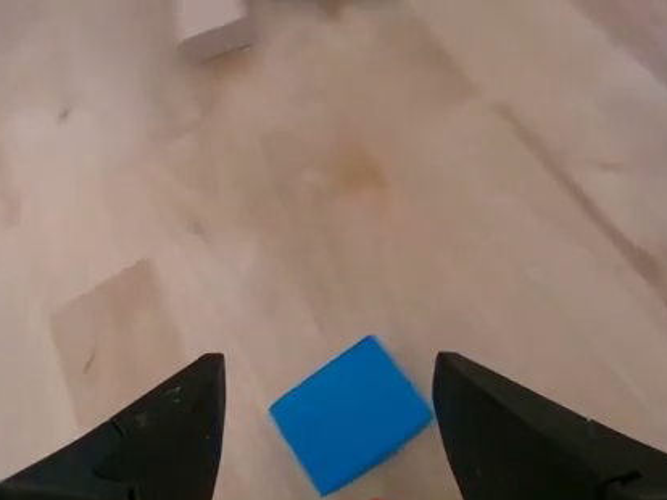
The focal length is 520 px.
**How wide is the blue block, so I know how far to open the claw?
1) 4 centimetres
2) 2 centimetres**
1

